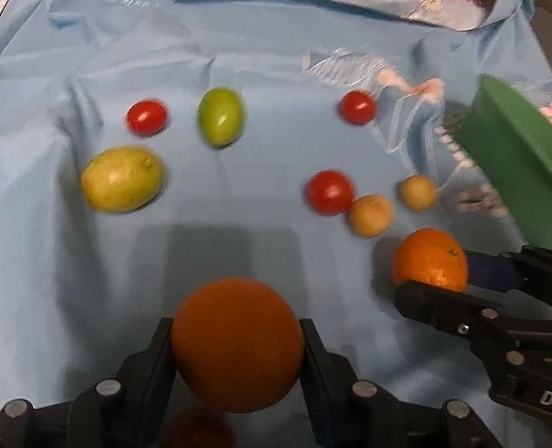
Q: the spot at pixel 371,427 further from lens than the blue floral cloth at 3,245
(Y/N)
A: N
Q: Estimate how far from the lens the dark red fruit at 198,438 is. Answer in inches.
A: 3.8
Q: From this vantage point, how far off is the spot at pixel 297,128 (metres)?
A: 0.243
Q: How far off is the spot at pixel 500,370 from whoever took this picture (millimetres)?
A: 82
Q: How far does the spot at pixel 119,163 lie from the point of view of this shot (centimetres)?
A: 14.6
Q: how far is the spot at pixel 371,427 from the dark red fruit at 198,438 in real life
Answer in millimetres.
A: 70
